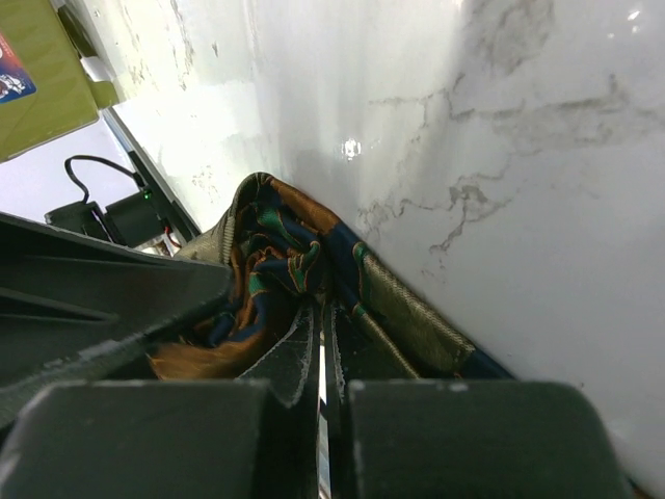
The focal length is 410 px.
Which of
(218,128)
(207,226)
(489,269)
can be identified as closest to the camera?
(489,269)

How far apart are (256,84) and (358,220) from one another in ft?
0.183

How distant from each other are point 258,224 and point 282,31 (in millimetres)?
73

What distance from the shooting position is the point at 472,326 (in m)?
0.095

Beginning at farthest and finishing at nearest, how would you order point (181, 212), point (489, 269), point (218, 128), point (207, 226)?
point (181, 212) → point (207, 226) → point (218, 128) → point (489, 269)

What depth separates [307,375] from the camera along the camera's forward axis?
0.080 m

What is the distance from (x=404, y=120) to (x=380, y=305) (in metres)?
0.059

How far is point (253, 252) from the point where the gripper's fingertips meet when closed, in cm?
3.4

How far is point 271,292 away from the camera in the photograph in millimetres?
141

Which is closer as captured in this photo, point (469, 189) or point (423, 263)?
point (469, 189)

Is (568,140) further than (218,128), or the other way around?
(218,128)

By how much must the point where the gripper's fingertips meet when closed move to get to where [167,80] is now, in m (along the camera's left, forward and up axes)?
(0.087, 0.070, 0.113)

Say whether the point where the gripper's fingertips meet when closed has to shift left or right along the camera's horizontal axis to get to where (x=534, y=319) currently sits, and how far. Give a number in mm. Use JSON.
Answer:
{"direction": "right", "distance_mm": 41}

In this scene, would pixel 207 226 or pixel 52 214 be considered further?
pixel 52 214

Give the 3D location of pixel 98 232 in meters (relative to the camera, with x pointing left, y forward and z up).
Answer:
(0.276, 0.479, 0.021)

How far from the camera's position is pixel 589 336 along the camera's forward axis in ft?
0.222

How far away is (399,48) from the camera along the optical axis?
0.072 m

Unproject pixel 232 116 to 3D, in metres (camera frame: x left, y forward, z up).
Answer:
(0.039, 0.162, 0.053)

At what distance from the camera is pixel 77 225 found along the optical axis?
0.461 meters

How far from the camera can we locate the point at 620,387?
0.067 m

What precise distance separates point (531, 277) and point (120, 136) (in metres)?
0.670

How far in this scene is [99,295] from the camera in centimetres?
12.2

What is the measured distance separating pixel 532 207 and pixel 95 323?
0.116 meters

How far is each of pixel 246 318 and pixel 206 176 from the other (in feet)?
0.471

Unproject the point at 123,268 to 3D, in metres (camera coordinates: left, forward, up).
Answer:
(0.067, 0.130, -0.006)

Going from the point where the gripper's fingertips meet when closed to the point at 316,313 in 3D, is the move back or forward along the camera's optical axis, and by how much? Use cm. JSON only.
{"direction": "back", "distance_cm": 2.5}

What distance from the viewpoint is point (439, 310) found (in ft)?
0.340
